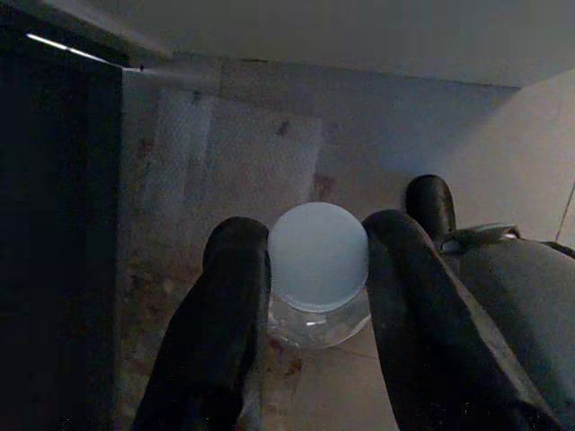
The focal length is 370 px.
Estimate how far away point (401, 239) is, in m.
0.082
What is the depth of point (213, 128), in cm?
66.1
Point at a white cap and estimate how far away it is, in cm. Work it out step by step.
Pixel: (318, 241)
Edges: (318, 202), (318, 312)
Apparent size = 312 - 202 = 110 px
Physical size ~ 3.0 cm
Distance from the camera = focal length * physical size / apparent size = 370 * 3.0 / 110 = 10.1 cm
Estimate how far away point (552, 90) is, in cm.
54.1
